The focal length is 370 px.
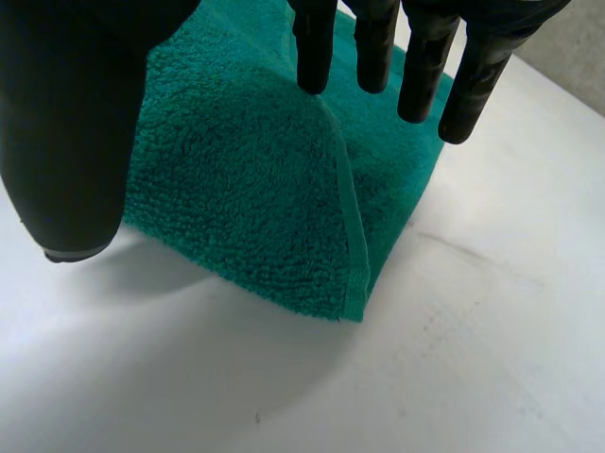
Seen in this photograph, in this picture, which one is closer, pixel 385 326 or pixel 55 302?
pixel 55 302

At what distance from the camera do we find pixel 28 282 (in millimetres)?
112

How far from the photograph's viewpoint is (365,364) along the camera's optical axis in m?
0.135

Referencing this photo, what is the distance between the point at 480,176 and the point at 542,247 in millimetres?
63

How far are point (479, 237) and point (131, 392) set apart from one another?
0.624ft

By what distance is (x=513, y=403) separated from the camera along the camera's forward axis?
0.147m

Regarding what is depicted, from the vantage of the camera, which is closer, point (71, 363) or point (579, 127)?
point (71, 363)

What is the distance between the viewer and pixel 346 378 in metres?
0.129

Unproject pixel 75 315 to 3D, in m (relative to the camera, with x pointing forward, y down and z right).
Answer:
(0.111, 0.028, -0.068)

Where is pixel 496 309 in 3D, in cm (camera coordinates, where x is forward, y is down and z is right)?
(17.9, 4.1, 9.6)

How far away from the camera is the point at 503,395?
0.147 m

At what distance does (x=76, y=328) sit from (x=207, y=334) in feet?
0.126

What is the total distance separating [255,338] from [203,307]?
0.068 ft

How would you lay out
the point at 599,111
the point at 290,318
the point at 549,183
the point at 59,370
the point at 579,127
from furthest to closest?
the point at 599,111 > the point at 579,127 > the point at 549,183 > the point at 290,318 > the point at 59,370

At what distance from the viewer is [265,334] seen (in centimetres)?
12.9

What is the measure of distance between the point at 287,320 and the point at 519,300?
0.129m

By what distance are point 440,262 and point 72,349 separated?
0.522 feet

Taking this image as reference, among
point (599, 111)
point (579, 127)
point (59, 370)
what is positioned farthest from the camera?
point (599, 111)

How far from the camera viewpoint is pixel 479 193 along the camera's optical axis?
0.801 feet

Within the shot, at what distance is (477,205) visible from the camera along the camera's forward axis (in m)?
0.234

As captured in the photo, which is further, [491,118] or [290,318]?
[491,118]

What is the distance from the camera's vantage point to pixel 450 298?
0.566 ft

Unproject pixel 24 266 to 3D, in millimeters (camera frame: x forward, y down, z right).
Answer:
(115, 13, -86)
